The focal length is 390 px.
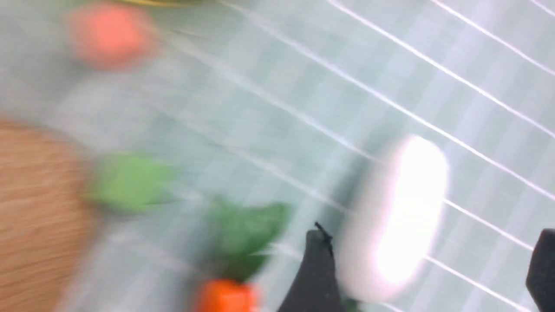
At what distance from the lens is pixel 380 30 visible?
13.09 inches

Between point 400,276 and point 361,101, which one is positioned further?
point 361,101

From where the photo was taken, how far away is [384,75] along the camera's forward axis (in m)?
0.327

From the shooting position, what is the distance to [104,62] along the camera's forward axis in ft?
0.979

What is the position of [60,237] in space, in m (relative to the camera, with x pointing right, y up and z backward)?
(-0.135, -0.048, -0.244)

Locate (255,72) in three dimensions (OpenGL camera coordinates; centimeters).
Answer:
(-2.0, 7.2, -31.9)

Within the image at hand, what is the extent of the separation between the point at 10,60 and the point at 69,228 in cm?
15.0

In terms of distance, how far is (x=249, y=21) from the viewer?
1.068ft

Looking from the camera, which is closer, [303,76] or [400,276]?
[400,276]

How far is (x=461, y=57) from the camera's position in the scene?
333 millimetres

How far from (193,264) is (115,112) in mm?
132

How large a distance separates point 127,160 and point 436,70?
254 millimetres

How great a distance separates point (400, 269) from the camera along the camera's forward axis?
0.275m

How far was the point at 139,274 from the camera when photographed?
0.952ft

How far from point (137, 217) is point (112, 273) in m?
0.043

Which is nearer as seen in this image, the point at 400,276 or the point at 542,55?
the point at 400,276

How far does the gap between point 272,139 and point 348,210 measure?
0.083 m

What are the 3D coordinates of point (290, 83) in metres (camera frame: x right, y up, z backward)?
(0.008, 0.063, -0.319)

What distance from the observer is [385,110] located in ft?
1.059

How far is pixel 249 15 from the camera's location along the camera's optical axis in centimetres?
32.6

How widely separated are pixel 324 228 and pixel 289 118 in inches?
3.63
